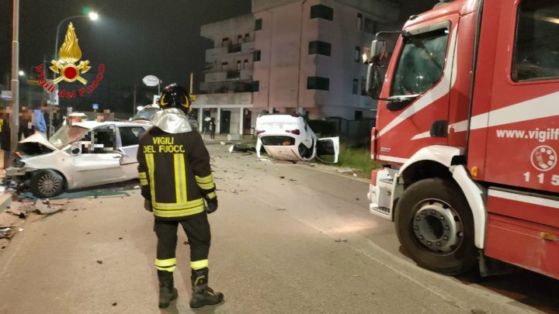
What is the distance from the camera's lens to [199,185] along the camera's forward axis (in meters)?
3.46

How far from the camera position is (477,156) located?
13.0ft

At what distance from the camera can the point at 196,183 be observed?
11.4ft

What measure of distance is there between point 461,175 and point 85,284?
12.9ft

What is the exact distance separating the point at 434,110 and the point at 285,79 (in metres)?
36.7

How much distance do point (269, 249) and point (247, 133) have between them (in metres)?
38.9

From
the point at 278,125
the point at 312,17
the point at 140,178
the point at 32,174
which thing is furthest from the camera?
the point at 312,17

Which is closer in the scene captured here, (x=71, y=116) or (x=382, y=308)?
(x=382, y=308)

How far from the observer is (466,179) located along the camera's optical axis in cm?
399

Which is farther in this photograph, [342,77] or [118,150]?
[342,77]

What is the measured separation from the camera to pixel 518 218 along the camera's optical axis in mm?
3607

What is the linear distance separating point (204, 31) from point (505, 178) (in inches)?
2074

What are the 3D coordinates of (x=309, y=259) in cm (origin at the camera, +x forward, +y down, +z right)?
(496, 126, 37)

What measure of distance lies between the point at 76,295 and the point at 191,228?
1434 mm

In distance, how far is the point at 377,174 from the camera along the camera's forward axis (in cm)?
552

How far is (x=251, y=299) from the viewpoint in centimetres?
379

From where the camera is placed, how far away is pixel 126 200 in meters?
8.37

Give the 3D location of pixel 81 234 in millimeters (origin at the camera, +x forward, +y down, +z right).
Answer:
(5930, 1138, -2896)

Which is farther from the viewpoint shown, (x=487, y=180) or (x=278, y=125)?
(x=278, y=125)

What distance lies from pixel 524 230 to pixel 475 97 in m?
1.35

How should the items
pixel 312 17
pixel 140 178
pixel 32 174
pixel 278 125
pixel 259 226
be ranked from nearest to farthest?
1. pixel 140 178
2. pixel 259 226
3. pixel 32 174
4. pixel 278 125
5. pixel 312 17

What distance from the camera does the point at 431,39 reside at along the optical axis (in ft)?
15.9

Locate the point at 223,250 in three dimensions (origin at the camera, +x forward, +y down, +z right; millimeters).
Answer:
(5254, 1210, -731)
